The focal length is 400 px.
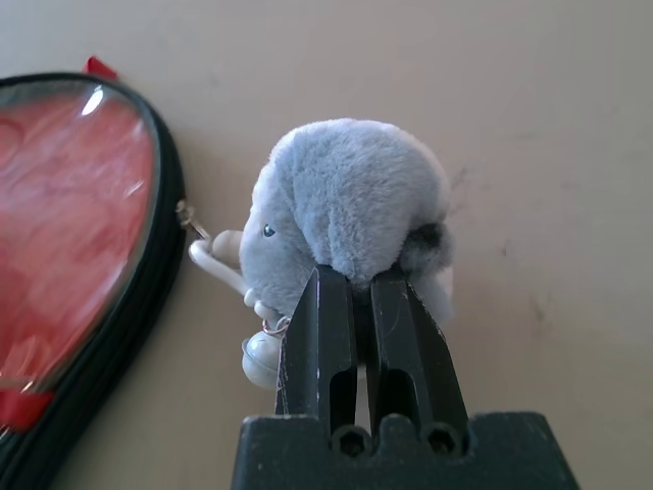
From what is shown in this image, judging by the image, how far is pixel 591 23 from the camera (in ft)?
0.683

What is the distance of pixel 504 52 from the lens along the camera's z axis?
0.211 metres

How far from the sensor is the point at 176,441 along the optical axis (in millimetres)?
156

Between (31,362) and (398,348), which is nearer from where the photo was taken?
(398,348)

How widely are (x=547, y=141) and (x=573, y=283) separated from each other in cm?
6.9

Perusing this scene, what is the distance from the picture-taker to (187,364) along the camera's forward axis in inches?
6.65

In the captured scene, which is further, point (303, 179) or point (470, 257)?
point (470, 257)

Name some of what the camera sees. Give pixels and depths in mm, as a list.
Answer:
- whale (347, 199): 106 mm

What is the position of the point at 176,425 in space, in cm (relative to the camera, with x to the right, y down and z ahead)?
(-5.8, 7.2, 15.9)

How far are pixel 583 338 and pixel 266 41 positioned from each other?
0.754 ft

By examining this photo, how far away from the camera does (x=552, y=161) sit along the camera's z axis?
7.03 inches

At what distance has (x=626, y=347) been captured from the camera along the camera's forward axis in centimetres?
14.2

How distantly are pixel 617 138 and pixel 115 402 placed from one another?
247 millimetres

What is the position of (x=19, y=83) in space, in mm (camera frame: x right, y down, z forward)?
(-183, -98, 241)

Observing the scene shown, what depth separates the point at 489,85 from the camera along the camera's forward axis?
0.667ft

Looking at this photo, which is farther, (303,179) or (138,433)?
(138,433)

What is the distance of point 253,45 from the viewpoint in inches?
9.74

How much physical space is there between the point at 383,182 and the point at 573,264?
0.102m
